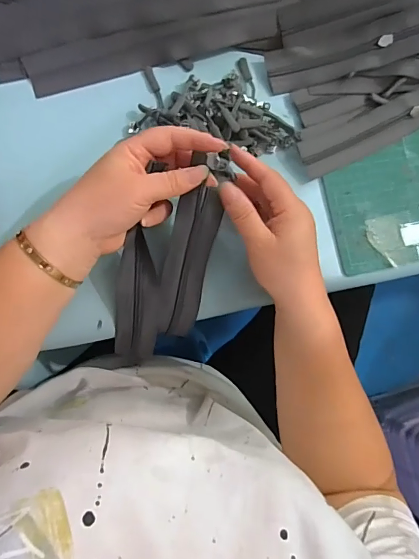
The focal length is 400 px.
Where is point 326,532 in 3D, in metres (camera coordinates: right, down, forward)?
(0.072, 0.155, 0.247)

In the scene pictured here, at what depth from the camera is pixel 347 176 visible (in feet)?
1.363

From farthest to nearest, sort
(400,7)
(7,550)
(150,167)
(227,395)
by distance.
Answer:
(227,395) > (400,7) > (150,167) > (7,550)

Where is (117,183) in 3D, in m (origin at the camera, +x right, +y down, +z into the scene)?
(-0.070, -0.073, 0.305)

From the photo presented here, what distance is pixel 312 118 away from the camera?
1.347ft

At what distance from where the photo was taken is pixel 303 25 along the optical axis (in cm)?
39.3

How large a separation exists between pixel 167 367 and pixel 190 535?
0.845 ft

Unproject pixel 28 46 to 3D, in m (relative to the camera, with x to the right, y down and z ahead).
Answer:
(-0.167, -0.215, 0.372)

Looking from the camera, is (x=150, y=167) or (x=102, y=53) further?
(x=102, y=53)

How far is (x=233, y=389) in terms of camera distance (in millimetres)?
490

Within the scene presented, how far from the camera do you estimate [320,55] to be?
0.397 metres

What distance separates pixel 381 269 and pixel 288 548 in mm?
271

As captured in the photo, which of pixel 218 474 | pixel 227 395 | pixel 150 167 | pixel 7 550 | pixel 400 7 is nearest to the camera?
pixel 7 550

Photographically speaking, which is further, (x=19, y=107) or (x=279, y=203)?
(x=19, y=107)

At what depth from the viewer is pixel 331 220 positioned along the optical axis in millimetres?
408

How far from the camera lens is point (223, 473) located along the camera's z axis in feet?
0.877

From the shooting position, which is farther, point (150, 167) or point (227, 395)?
point (227, 395)

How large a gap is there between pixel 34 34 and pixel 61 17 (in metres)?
0.029

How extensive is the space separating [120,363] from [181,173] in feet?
0.858

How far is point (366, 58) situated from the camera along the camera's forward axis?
39.4 centimetres

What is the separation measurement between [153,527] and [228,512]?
48 millimetres

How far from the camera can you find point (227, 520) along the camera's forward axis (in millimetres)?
244

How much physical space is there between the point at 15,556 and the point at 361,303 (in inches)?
20.29
